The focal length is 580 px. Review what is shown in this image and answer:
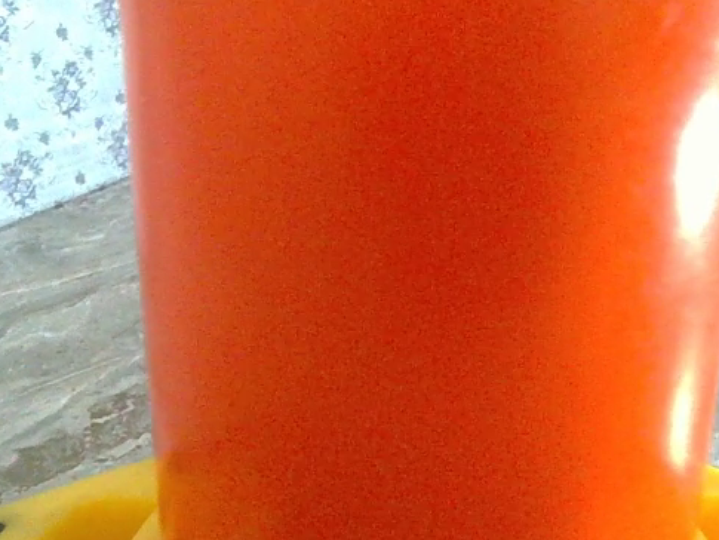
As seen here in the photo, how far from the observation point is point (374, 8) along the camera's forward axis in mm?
39

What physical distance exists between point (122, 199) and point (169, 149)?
56.1 cm

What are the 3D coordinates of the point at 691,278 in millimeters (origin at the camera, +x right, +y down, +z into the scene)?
(27, 1, 45)

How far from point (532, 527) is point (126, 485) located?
0.169 feet

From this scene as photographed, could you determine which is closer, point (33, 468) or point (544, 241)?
point (544, 241)

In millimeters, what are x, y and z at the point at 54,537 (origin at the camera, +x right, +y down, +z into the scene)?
(-33, 29, 67)

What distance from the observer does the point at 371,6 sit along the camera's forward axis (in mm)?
39

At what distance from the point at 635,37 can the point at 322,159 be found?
0.079ft

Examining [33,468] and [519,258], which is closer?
[519,258]

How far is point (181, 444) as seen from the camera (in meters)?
0.054

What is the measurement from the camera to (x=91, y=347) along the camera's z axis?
381 mm

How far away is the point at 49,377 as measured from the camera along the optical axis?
355 millimetres

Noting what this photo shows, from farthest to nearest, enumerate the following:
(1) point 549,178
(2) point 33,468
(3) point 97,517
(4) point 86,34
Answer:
(4) point 86,34 > (2) point 33,468 > (3) point 97,517 > (1) point 549,178

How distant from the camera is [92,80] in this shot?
0.540m

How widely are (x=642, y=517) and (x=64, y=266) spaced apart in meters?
0.477

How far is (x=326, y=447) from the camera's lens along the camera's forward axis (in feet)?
0.156

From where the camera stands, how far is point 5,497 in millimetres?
286
